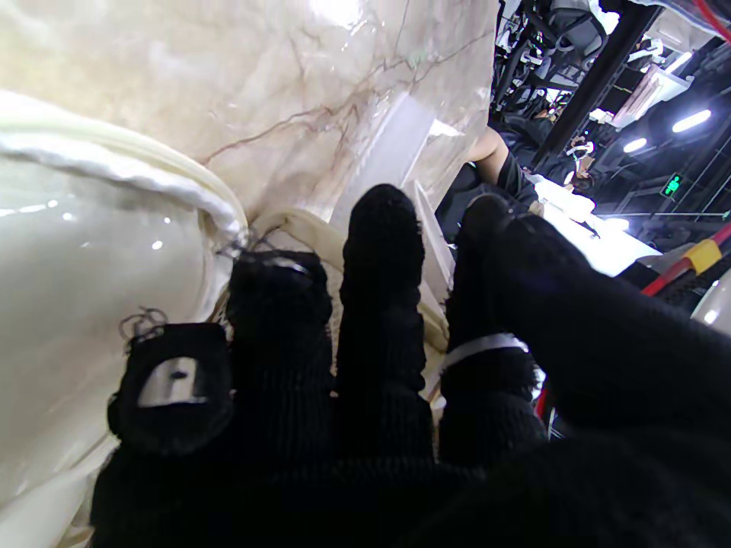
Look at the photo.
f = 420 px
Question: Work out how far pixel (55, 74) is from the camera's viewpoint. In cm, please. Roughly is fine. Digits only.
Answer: 8

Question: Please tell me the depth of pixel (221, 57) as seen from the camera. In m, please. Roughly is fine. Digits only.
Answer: 0.11

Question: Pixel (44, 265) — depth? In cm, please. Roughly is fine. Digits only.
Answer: 9

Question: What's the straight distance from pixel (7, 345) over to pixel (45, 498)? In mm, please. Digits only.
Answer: 65

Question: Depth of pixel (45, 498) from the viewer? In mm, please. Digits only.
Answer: 126

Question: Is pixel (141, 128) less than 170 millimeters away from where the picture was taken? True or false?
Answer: true

